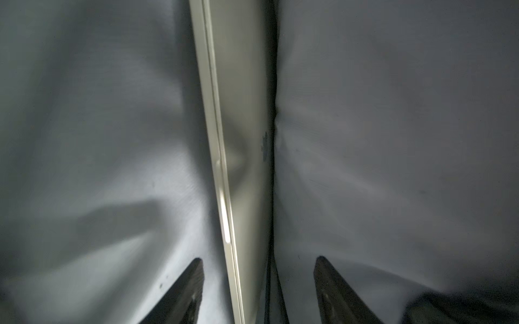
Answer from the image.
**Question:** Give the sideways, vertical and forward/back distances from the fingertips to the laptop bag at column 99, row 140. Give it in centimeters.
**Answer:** Left 6.0 centimetres, up 6.4 centimetres, forward 0.2 centimetres

